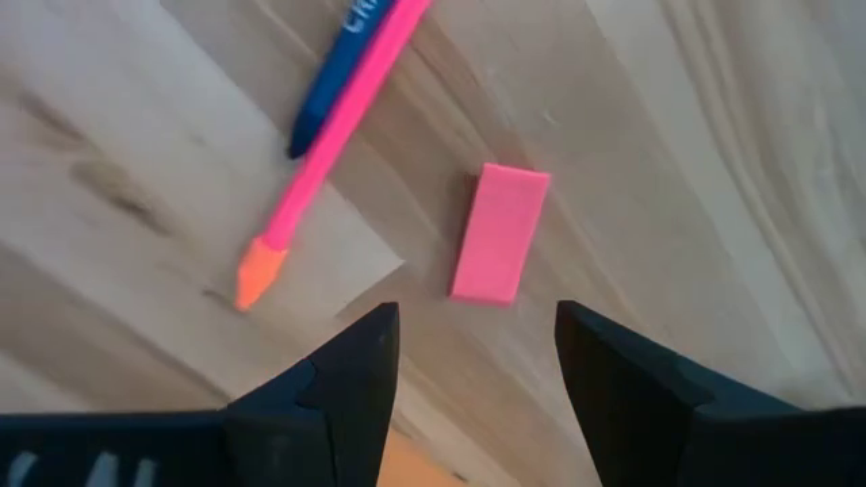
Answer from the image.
Q: In a swap of the pink eraser and the blue crayon, is the blue crayon's trip across the image toward the right or left?
[A] left
[B] right
A: B
Q: From the camera's view, does putting your hand on the left side of the pink eraser and pushing move the pink eraser toward the blue crayon?
[A] yes
[B] no
A: B
